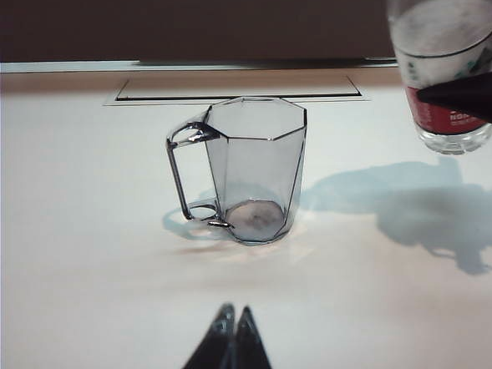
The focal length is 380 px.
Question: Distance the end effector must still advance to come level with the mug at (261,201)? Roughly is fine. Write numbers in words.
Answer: Eighteen centimetres

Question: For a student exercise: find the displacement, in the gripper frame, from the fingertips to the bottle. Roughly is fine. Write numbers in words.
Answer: Right by thirteen centimetres, up by three centimetres, forward by nineteen centimetres

